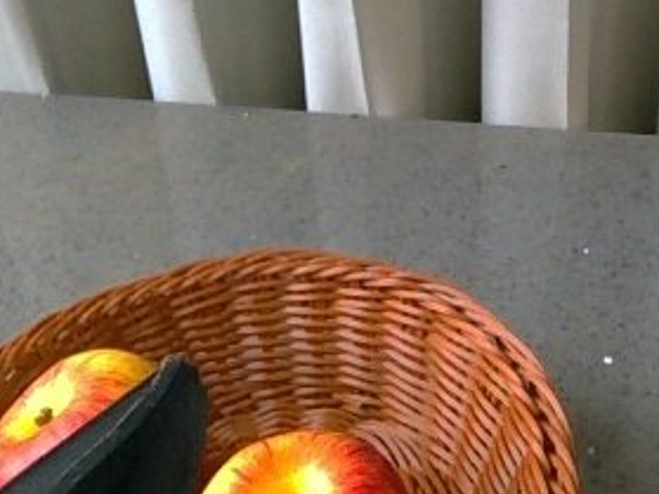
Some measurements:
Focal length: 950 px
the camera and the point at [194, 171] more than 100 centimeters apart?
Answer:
No.
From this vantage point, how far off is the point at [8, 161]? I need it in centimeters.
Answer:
68.3
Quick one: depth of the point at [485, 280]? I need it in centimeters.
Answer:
51.7
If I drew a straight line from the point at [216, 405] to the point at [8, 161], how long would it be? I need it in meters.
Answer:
0.330
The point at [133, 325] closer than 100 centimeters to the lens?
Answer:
Yes.
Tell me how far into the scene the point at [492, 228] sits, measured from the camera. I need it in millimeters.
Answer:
560
